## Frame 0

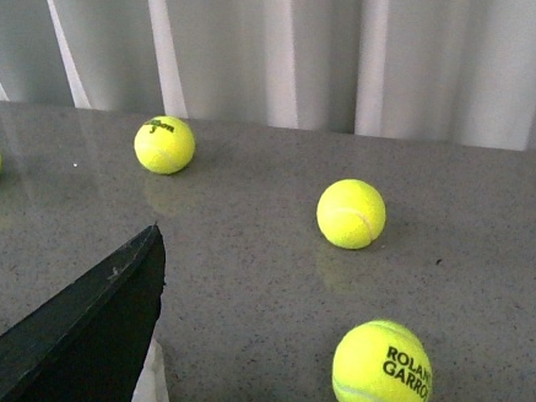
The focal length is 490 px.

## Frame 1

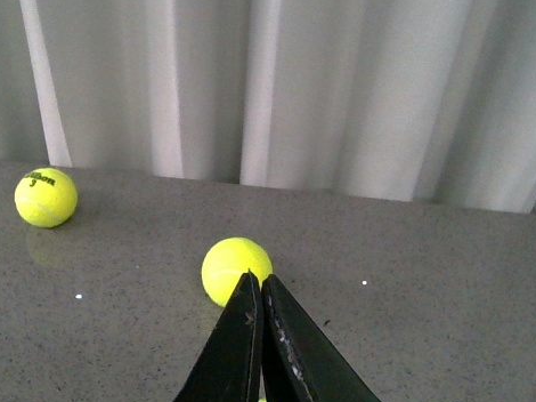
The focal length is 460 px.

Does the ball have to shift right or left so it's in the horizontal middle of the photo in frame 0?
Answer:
left
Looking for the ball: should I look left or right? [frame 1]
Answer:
left
